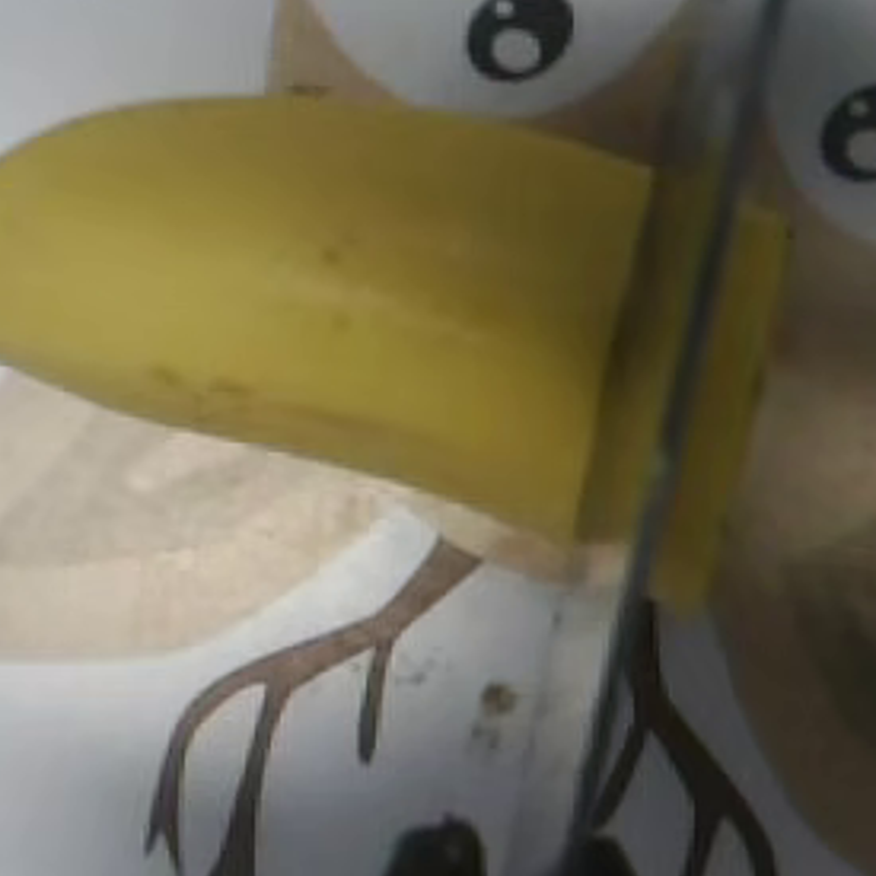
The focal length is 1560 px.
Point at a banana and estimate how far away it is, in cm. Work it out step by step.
Pixel: (285, 310)
Endpoints: (255, 440), (357, 105)
Size in the image = sqrt((357 - 255)**2 + (440 - 105)**2) = 350 px
Actual size ~ 3.1 cm
Depth = focal length * actual size / size in the image = 1560 * 3.1 / 350 = 13.8 cm
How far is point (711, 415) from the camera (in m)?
0.133
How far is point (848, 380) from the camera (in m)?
0.163
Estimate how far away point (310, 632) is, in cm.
16.6
